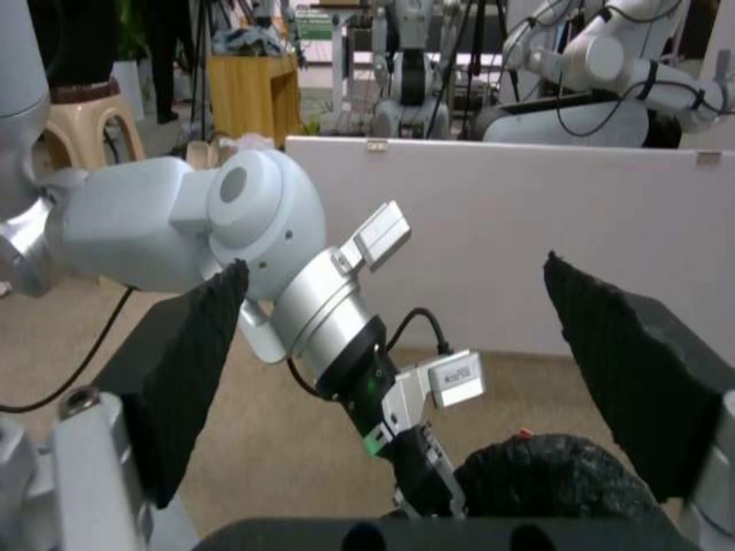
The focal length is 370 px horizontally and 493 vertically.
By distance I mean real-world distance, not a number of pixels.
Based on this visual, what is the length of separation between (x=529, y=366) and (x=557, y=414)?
0.419 ft

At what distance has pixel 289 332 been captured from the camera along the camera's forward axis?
291 mm

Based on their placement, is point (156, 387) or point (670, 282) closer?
point (156, 387)

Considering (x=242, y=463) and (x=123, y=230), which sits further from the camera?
(x=242, y=463)

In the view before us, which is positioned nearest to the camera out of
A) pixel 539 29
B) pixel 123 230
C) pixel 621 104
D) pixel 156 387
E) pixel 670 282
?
pixel 156 387

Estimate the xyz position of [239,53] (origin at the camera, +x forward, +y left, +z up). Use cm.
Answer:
(232.2, 81.2, 104.3)

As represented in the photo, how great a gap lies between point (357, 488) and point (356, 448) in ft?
0.24

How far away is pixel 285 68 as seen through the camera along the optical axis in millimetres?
2527

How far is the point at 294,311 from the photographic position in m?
0.29

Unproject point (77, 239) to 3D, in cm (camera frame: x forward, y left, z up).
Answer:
(32.8, 25.9, 2.3)

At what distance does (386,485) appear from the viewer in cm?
69.5

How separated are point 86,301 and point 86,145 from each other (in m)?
0.37

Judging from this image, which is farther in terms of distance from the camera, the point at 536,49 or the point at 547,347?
the point at 536,49

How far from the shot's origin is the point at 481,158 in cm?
80.1

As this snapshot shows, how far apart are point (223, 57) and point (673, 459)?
2.61m

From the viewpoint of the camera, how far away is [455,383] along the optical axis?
0.29m

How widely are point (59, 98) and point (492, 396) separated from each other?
4.626 feet

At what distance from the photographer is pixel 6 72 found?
1.060 feet

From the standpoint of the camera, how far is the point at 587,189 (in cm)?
80.4

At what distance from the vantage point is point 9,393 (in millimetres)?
862

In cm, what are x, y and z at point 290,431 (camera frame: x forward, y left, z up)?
(77.7, 16.4, -24.7)

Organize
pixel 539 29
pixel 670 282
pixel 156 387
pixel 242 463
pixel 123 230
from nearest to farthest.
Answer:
pixel 156 387 → pixel 123 230 → pixel 242 463 → pixel 670 282 → pixel 539 29

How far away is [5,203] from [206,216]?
254mm
